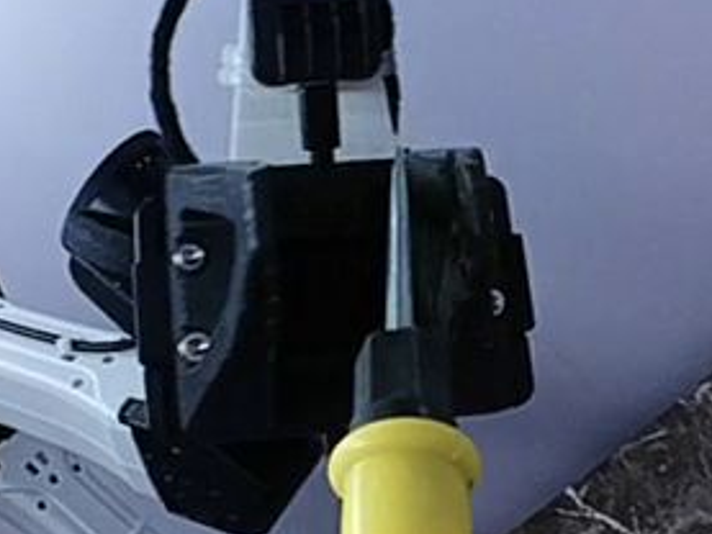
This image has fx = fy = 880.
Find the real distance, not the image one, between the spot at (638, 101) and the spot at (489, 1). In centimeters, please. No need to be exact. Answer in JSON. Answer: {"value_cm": 15}
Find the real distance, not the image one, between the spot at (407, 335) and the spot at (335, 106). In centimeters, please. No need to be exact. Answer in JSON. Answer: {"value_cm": 13}
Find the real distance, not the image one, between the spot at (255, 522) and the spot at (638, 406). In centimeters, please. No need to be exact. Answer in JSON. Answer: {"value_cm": 50}
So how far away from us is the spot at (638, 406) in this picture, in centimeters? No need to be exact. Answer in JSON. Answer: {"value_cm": 75}
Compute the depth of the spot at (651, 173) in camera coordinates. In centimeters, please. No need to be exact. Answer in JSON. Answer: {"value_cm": 72}
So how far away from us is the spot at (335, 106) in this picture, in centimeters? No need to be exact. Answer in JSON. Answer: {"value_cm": 24}
